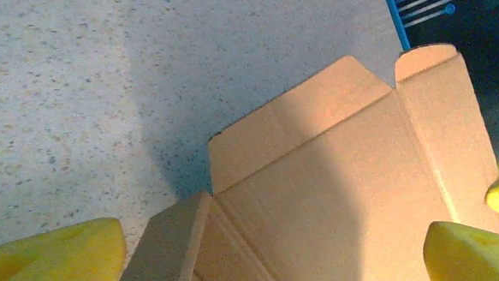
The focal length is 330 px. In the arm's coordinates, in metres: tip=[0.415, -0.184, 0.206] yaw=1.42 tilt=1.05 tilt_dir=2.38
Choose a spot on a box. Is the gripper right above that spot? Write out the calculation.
Box: at (334, 176)
Spot straight below the gripper: (75, 227)
Offset right in the picture ≈ 0.145 m
Offset up in the picture ≈ 0.040 m
Picture right, in the arm's axes = (cos(yaw), sin(yaw)) = (cos(1.42), sin(1.42)) = (0.150, 0.989)
Picture up, in the arm's axes = (-sin(yaw), cos(yaw)) = (-0.989, 0.150)
Move = offset right × picture right + offset up × picture up = 0.145 × (0.150, 0.989) + 0.040 × (-0.989, 0.150) = (-0.018, 0.149) m
New position = tip + move = (0.415, -0.184) + (-0.018, 0.149) = (0.397, -0.035) m
Distance to move = √((-0.018)² + 0.149²) = 0.150 m
Lined up (within 0.02 m)? 0.150 ≥ 0.02, so no
